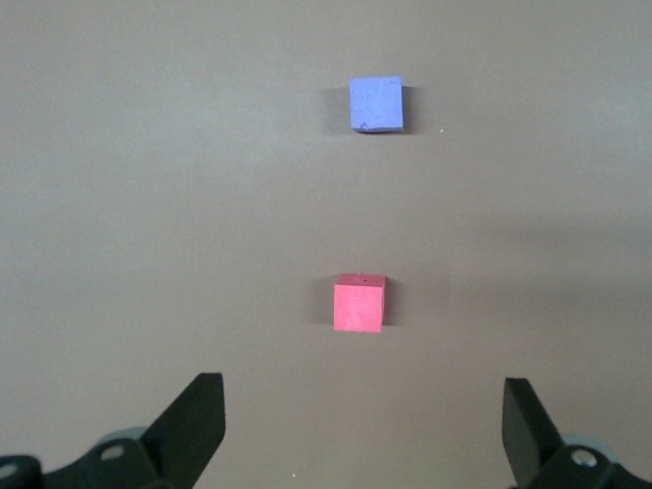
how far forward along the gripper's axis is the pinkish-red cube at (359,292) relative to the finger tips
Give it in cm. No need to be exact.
Around 42 cm.

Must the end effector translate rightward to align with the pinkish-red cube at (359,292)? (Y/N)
N.

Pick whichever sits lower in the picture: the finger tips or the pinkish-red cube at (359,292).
The finger tips.

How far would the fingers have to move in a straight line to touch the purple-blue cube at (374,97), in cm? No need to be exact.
Around 45 cm.

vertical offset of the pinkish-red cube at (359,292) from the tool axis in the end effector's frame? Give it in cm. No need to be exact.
Down 6 cm.

